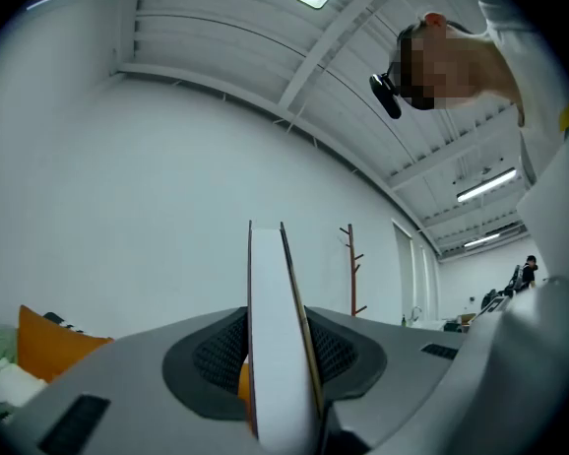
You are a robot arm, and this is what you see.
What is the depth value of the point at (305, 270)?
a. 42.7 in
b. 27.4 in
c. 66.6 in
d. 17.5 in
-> a
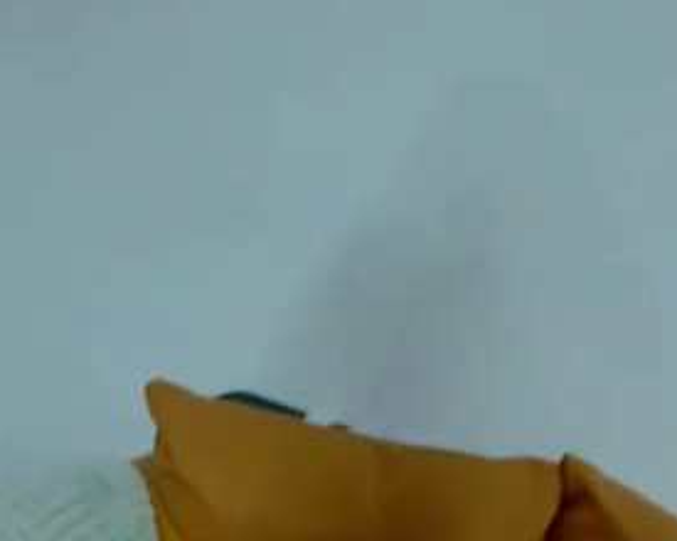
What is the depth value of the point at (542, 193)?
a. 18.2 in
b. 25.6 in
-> b
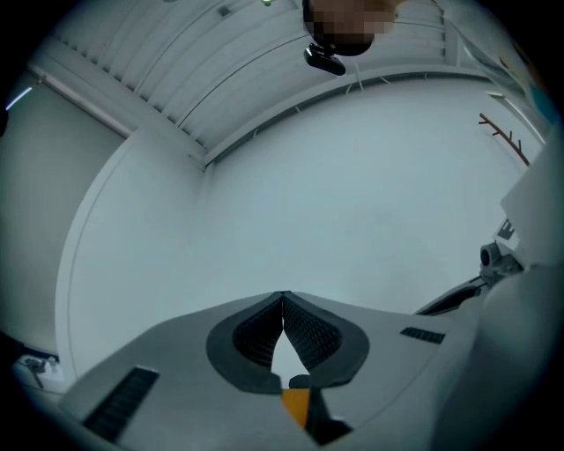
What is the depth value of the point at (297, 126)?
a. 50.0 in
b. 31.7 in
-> a
